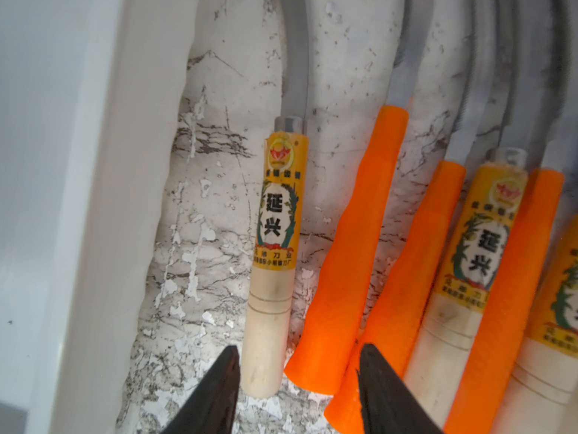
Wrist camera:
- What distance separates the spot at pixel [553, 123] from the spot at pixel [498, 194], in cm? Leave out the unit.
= 5.2
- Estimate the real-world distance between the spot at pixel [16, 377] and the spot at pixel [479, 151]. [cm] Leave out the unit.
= 30.5
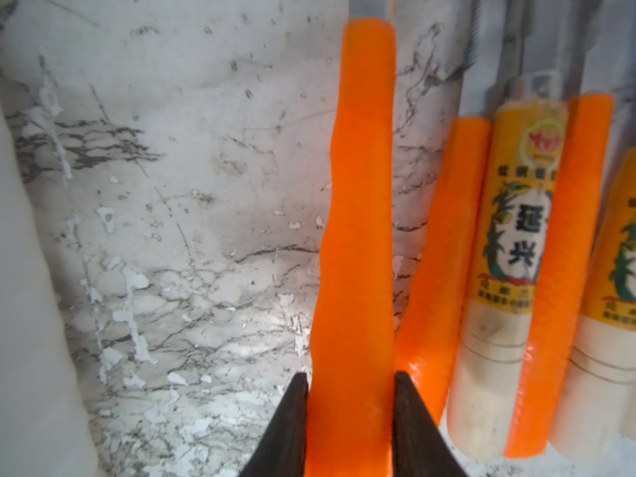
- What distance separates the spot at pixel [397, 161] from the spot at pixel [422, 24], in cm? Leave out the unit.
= 4.2
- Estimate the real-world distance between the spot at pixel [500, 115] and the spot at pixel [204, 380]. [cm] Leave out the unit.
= 15.9
